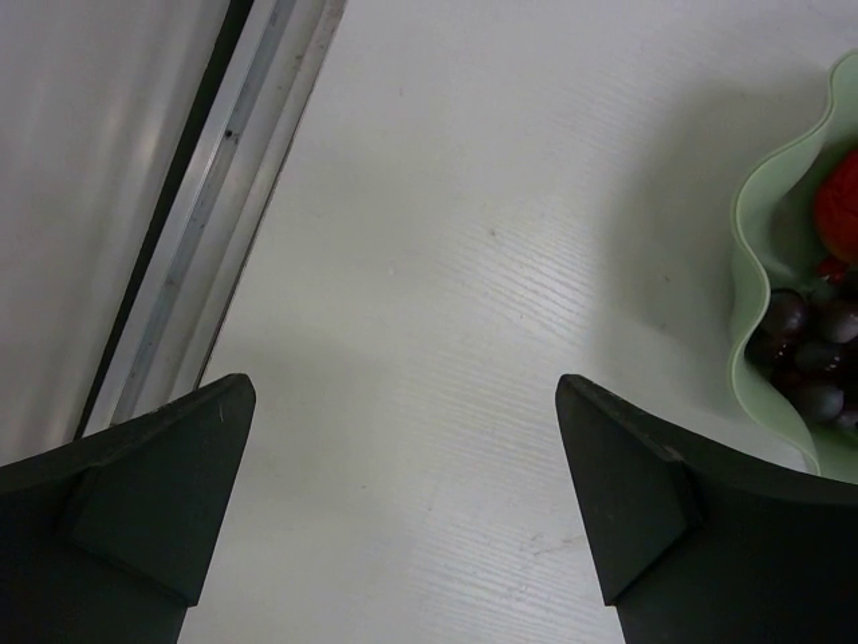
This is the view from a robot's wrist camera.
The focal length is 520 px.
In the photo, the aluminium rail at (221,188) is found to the left of the gripper.
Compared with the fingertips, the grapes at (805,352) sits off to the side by nineteen centimetres right.
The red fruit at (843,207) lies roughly twenty-four centimetres from the fingertips.
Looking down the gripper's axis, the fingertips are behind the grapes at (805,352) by six centimetres.
